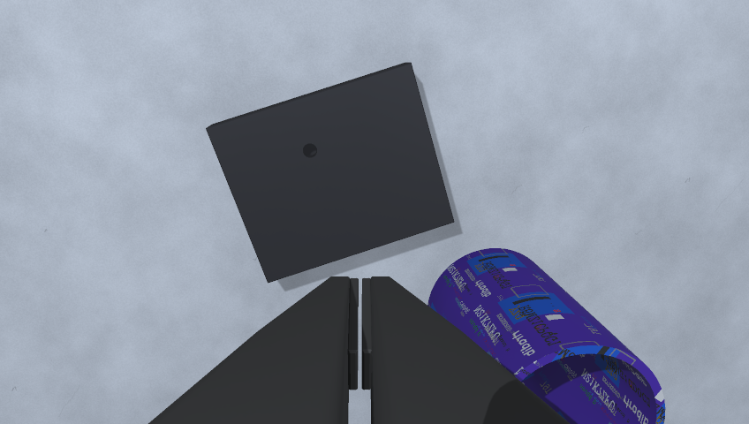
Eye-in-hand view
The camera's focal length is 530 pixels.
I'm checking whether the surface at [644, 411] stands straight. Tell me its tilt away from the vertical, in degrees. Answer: 0
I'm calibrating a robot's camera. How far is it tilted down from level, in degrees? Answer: 73
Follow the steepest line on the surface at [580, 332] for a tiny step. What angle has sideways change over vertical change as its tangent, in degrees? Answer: 0
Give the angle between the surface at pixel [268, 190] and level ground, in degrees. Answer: 0
